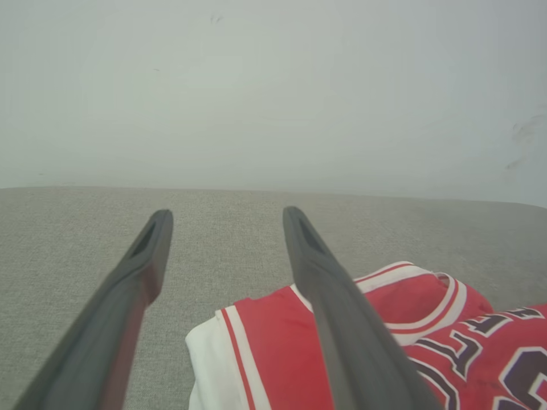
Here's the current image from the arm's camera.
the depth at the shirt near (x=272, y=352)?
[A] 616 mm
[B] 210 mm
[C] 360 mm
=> [B] 210 mm
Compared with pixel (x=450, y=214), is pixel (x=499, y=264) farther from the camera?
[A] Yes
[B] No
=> [B] No
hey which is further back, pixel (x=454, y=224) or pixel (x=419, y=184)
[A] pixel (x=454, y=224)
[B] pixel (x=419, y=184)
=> [B] pixel (x=419, y=184)
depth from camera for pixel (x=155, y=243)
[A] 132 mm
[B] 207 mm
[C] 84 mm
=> [C] 84 mm
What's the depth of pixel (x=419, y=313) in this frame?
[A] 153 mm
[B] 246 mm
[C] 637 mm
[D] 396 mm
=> [B] 246 mm
